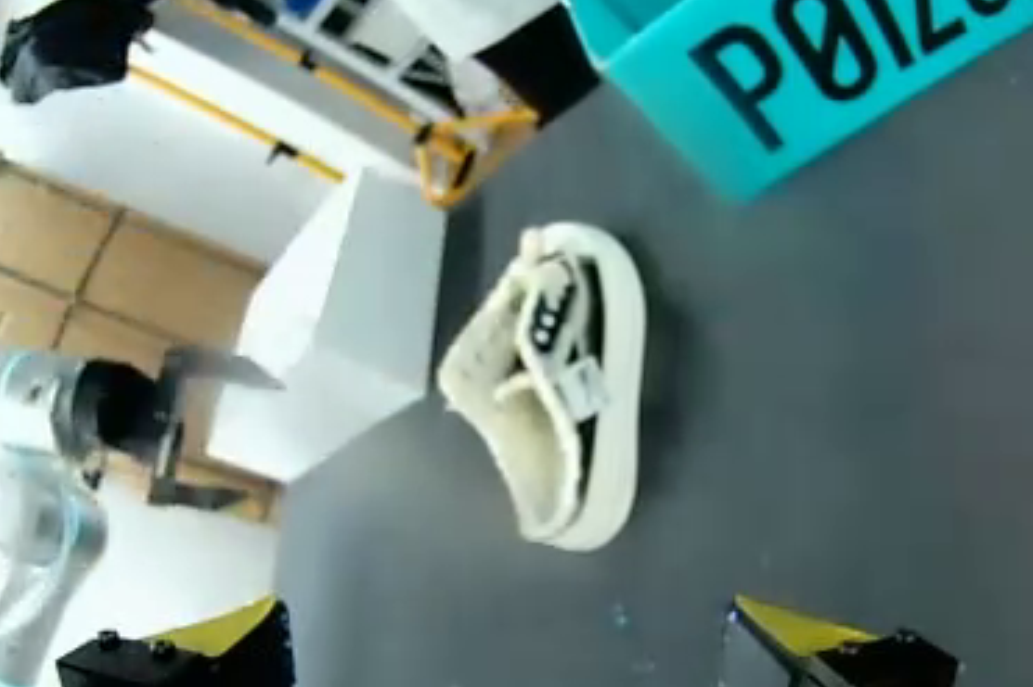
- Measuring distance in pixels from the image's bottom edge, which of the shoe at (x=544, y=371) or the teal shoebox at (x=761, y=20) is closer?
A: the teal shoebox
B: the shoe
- B: the shoe
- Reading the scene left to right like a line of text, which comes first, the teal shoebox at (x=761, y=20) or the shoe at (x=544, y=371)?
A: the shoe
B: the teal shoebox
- A: the shoe
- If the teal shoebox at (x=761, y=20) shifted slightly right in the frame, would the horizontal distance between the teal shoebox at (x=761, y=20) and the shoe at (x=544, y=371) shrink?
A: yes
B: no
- B: no
